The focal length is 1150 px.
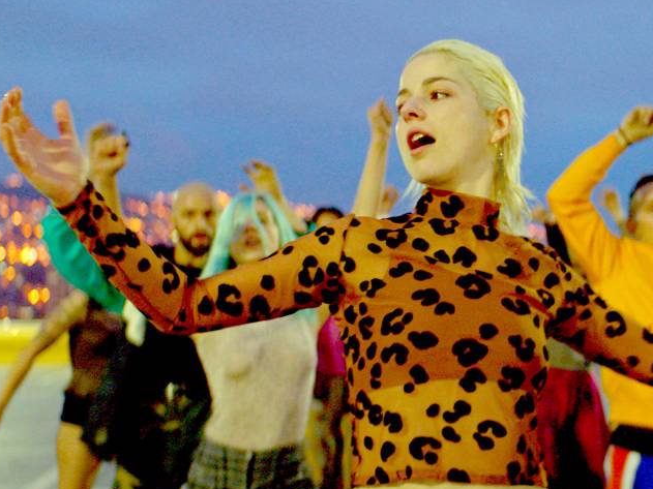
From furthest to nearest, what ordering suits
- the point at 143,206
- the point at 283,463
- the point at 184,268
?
the point at 143,206 > the point at 184,268 > the point at 283,463

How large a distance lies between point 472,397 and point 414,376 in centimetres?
10

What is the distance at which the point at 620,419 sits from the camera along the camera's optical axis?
4015 millimetres

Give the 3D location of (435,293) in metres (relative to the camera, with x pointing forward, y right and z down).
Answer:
(1.99, 0.19, 0.08)

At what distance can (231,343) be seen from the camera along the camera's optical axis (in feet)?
12.8

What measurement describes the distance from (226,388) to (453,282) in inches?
79.1

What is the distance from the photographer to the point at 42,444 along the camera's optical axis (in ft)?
38.3

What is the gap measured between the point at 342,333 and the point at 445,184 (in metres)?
0.34

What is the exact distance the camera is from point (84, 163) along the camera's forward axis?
2.01 metres

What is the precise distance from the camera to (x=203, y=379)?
452cm

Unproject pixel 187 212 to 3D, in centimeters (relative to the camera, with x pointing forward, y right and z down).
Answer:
(494, -57, -13)

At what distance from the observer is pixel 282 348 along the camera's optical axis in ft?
12.9

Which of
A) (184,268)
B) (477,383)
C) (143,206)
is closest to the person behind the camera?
(477,383)

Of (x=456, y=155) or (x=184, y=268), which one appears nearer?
(x=456, y=155)

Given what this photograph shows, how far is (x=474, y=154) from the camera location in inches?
85.3

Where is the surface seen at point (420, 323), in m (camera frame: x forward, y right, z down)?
(1.97, 0.16, 0.13)

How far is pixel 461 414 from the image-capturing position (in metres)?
1.91

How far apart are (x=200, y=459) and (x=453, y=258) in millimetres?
2033

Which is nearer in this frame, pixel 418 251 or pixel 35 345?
pixel 418 251

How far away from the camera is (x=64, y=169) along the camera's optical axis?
1966mm

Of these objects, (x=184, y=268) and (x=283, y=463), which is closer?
(x=283, y=463)

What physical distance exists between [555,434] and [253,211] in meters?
1.83

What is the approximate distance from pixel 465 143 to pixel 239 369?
189 cm
